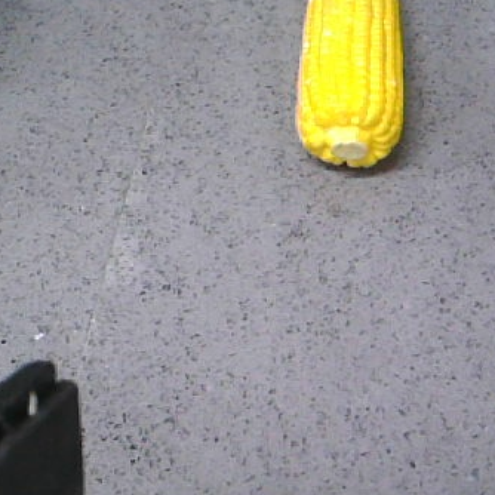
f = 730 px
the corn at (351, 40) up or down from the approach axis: Up.
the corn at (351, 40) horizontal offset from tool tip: Right 2.2 centimetres.
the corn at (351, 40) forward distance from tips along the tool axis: 25.8 centimetres.
